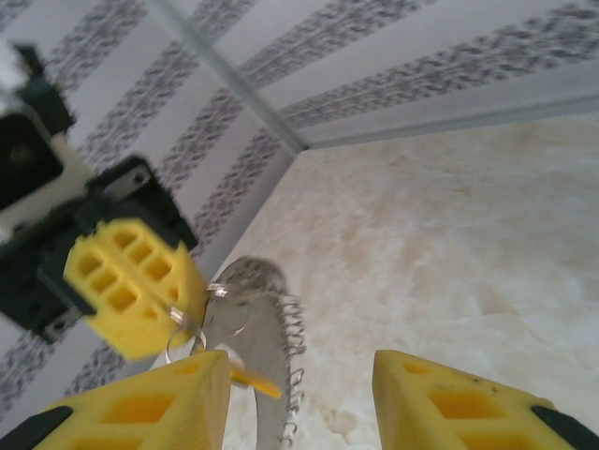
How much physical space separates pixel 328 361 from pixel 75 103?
0.68 metres

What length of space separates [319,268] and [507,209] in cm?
27.8

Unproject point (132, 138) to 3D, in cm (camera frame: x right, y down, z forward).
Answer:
(-35.2, -19.0, 77.0)

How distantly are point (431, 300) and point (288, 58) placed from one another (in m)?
0.54

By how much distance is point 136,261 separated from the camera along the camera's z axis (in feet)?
0.55

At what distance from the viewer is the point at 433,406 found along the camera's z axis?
0.210ft

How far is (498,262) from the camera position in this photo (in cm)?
37.4

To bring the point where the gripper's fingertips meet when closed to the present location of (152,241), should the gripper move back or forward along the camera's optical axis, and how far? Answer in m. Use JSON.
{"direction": "forward", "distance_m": 0.076}

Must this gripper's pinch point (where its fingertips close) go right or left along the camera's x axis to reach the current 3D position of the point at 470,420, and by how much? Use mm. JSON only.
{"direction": "right", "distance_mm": 27}

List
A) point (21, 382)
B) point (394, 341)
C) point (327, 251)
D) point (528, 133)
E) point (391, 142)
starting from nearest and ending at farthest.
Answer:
point (394, 341) < point (528, 133) < point (327, 251) < point (391, 142) < point (21, 382)

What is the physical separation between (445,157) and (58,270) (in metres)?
0.50

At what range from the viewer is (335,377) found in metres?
0.43

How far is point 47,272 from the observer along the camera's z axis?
6.16 inches

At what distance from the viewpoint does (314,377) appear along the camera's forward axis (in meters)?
0.45

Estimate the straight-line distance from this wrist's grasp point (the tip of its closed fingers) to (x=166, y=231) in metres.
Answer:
0.11

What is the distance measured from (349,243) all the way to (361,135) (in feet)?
0.99

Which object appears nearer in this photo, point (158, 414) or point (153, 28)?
point (158, 414)

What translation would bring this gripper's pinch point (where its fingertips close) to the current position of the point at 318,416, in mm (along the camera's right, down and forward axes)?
(21, 177, 321)

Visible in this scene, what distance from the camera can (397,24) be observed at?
0.51 metres

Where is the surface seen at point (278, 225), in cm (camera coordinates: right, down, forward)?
(-4.4, -0.7, 76.9)

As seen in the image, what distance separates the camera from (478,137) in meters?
0.51

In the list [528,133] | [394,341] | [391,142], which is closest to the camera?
[394,341]

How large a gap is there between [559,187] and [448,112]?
256mm

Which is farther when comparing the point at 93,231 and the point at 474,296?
the point at 474,296

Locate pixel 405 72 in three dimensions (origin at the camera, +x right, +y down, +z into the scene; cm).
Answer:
(16.5, -24.3, 57.1)

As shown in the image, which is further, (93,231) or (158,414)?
(93,231)

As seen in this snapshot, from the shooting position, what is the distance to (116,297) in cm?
15.6
